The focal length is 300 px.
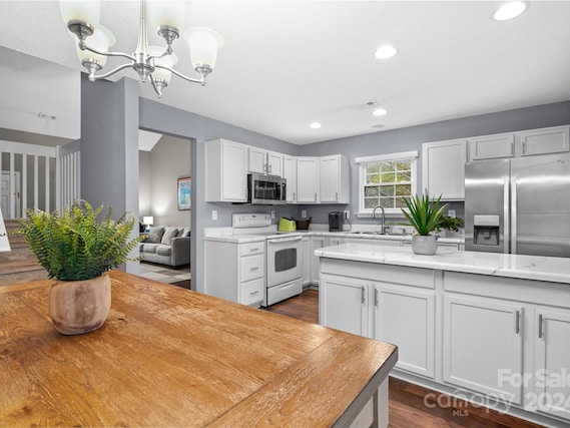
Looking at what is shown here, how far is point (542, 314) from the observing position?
5.42ft

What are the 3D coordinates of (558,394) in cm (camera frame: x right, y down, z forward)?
(145, 95, 163)

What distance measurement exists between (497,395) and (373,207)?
342 centimetres

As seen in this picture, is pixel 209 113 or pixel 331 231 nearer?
pixel 209 113

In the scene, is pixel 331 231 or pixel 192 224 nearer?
pixel 192 224

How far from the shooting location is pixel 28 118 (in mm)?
5567

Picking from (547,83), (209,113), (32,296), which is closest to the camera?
(32,296)

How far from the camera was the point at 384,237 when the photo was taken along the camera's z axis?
4.10m

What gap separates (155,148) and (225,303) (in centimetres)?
845

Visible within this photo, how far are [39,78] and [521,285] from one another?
6261mm

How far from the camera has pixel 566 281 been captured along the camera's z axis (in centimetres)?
157

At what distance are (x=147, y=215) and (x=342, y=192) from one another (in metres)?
6.09

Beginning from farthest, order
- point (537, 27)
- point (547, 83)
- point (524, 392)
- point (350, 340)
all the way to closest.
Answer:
point (547, 83)
point (537, 27)
point (524, 392)
point (350, 340)

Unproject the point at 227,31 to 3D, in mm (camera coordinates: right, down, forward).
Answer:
(-395, -1262, 2100)

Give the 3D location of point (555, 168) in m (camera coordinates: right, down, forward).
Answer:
(2.52, -0.42, 2.87)

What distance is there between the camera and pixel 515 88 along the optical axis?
3139mm

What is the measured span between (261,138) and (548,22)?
3.66m

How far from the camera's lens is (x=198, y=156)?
3.98 m

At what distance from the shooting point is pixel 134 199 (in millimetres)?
2990

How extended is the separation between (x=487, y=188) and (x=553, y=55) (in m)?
1.25

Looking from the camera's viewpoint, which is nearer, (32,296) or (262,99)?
(32,296)

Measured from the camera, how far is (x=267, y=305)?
395cm

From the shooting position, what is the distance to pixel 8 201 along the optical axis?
535 cm
